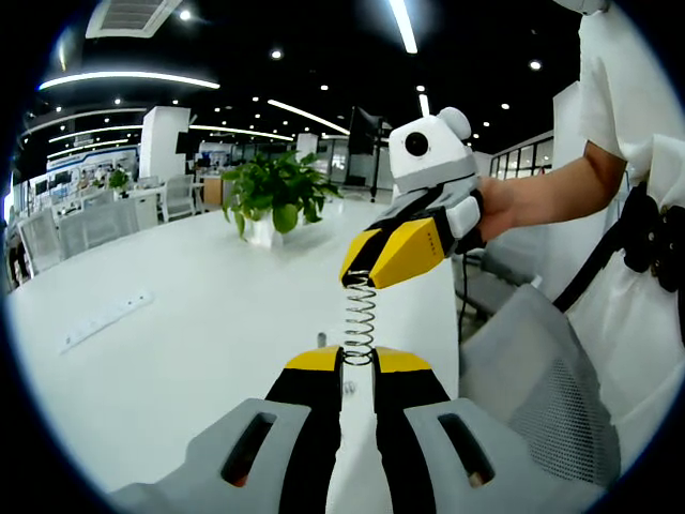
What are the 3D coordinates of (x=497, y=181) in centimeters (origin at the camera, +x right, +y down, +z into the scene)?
(15.5, -7.4, 19.8)

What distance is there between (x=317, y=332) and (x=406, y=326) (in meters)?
0.162

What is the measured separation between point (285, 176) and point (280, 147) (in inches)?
238.92

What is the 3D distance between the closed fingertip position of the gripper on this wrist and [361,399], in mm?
179

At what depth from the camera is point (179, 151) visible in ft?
8.584

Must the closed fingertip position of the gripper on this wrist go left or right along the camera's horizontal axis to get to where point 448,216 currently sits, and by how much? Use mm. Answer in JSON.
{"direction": "right", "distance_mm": 58}

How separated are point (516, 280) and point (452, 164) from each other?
5.280 ft

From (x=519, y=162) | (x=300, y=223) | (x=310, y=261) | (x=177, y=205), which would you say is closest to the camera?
(x=310, y=261)

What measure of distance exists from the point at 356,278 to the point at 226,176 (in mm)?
745

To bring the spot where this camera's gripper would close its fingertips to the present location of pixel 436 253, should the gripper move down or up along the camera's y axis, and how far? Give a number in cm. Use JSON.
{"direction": "up", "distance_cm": 5.7}

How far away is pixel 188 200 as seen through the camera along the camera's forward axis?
7.963ft

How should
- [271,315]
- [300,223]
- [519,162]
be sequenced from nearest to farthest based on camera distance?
[271,315], [300,223], [519,162]

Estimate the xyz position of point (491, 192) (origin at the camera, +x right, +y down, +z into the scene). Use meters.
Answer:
(0.141, -0.059, 0.193)

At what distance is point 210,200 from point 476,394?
493.5 centimetres

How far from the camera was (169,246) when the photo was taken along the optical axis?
0.576 m

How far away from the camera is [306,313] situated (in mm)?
400

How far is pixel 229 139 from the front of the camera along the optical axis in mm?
5364

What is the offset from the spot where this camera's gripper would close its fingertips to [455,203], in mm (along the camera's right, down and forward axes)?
(64, -89, 21)

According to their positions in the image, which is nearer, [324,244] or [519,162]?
[324,244]

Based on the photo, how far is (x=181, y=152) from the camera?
265.8 cm

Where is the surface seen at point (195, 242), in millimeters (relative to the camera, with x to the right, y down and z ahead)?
(-535, -29, 640)

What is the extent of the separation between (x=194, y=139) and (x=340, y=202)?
3.275 meters

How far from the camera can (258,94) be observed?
402.8 cm

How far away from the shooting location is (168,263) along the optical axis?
47.7 cm

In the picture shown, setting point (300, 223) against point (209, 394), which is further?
point (300, 223)

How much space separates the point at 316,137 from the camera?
5535 millimetres
